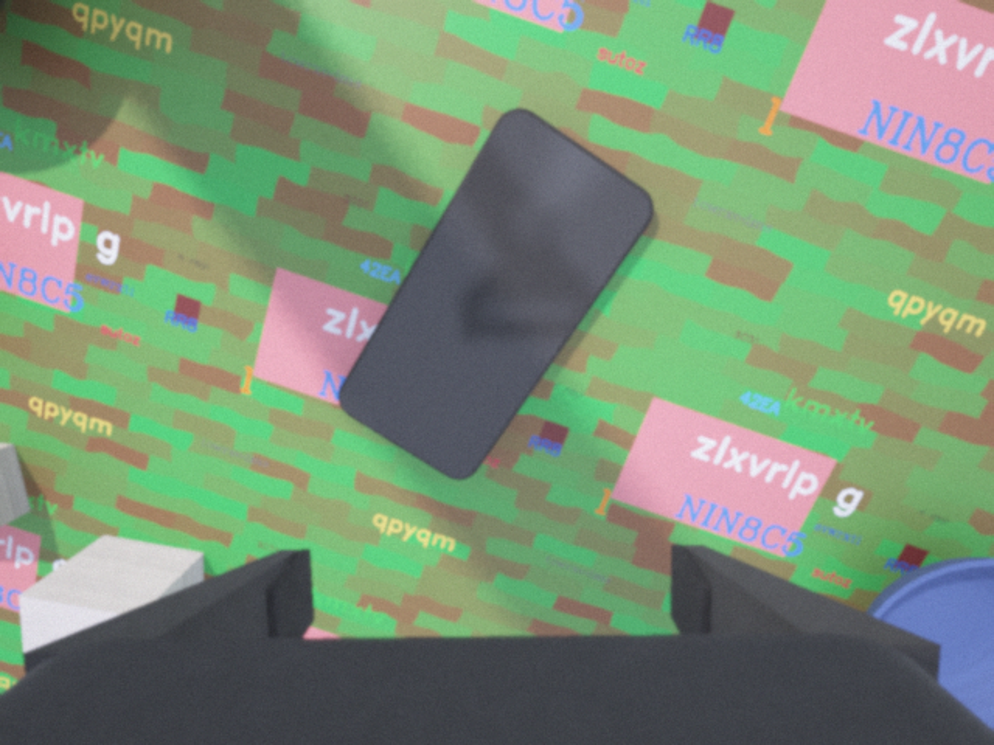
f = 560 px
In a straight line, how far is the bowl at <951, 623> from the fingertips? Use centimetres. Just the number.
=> 27.1
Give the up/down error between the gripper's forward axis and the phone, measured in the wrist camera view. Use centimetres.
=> up by 6.1
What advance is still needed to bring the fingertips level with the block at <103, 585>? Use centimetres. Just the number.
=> 13.1
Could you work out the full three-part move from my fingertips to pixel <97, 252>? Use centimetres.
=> left by 17.9, up by 8.0, forward by 14.4
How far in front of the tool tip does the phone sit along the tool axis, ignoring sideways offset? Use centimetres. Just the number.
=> 12.9
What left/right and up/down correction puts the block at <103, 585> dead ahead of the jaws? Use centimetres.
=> left by 17.9, down by 7.0
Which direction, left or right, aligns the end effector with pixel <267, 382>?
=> left
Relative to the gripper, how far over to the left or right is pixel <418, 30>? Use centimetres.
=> left by 3.1
